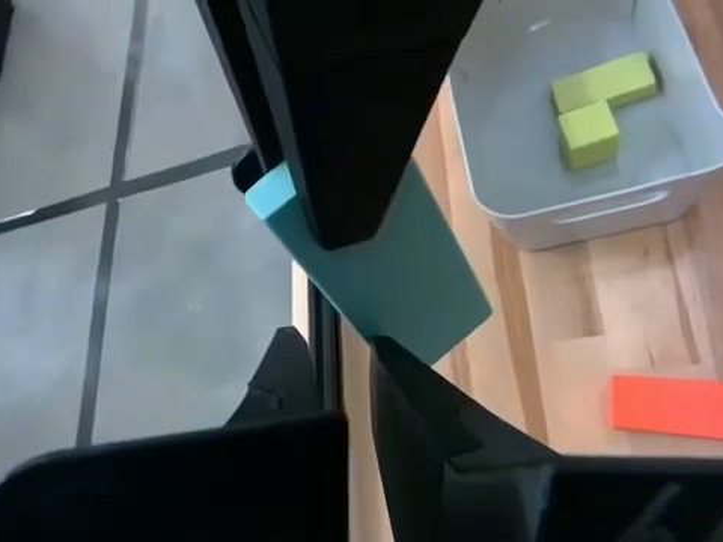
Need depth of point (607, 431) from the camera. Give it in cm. 30 cm.
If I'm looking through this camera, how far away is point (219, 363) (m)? 1.50 m.
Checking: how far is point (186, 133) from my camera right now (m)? 1.91 m.
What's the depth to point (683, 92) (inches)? 12 in.
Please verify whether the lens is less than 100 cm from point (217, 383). No.
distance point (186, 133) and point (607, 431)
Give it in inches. 76 in.
